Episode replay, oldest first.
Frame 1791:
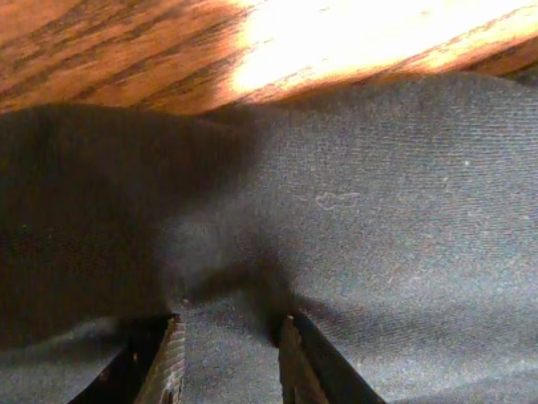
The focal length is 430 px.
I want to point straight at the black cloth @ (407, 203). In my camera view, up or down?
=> Up.
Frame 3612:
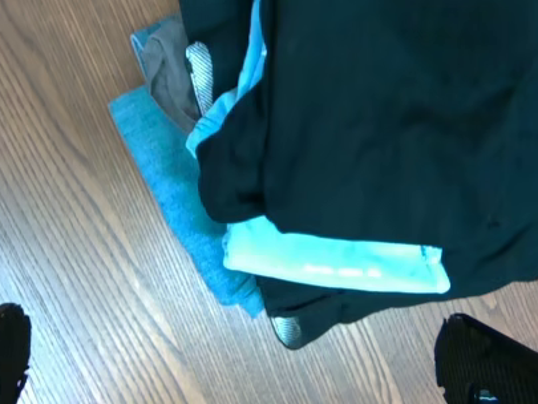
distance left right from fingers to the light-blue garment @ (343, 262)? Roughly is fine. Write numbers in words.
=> Right seventy millimetres.
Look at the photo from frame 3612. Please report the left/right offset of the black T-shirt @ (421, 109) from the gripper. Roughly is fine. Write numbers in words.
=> Right one hundred six millimetres.
